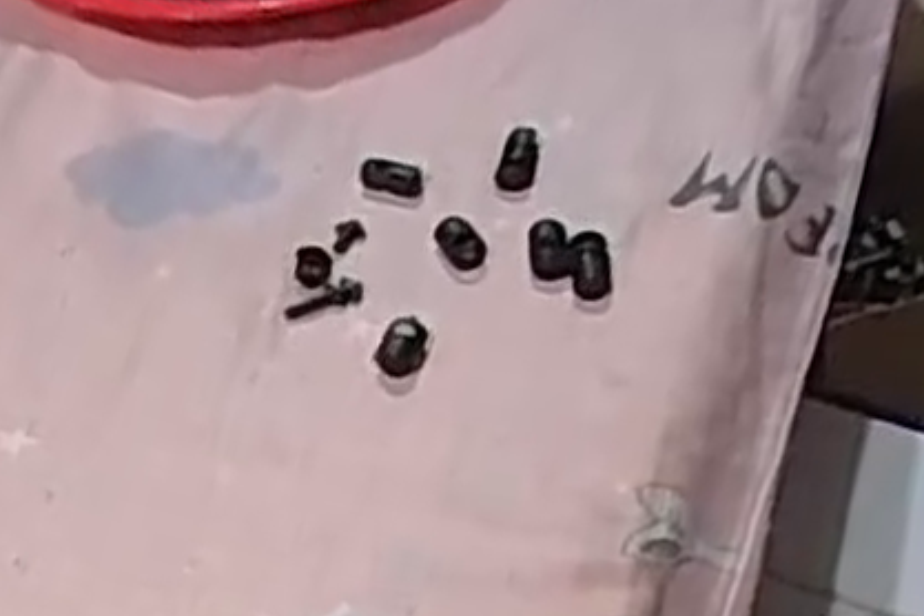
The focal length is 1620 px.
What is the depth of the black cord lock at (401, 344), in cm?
55.6
